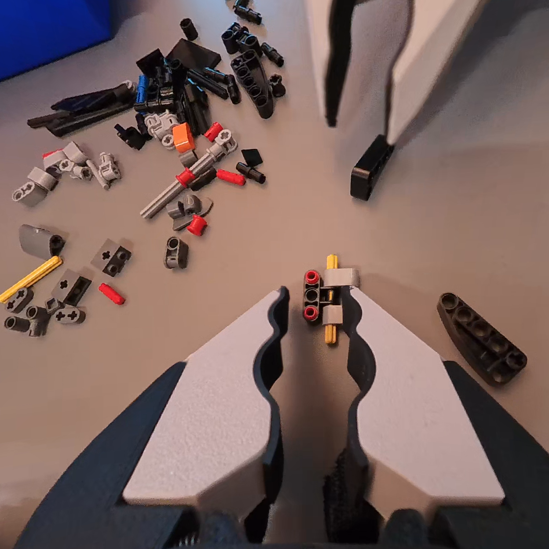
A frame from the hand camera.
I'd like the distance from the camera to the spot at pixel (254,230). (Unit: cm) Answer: 18.1 cm
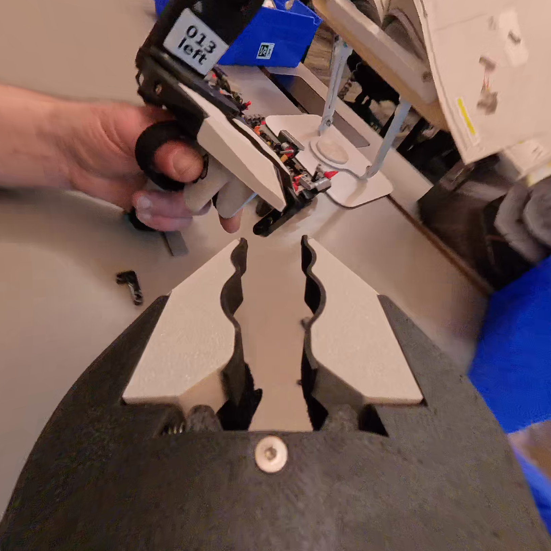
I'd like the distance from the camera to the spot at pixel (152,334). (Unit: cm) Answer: 7.8 cm
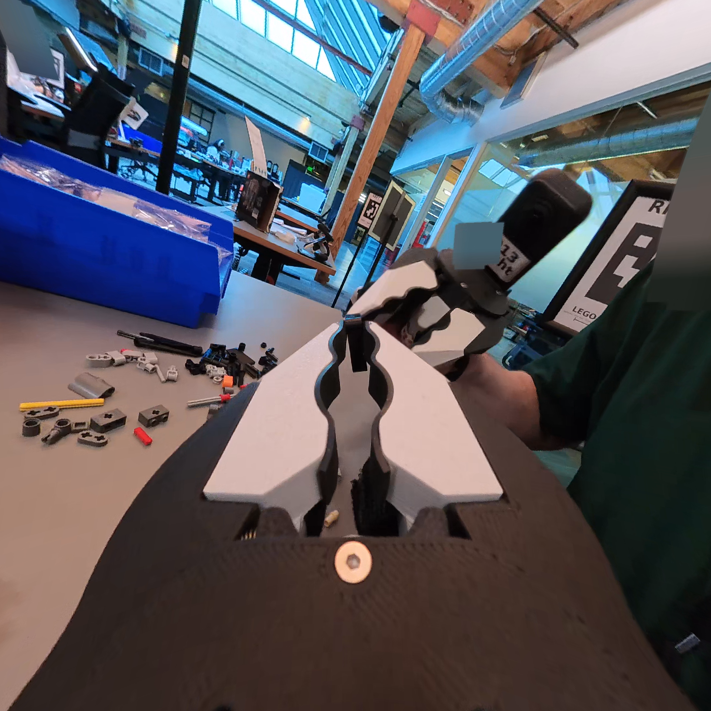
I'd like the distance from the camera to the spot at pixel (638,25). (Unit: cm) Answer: 212.9 cm
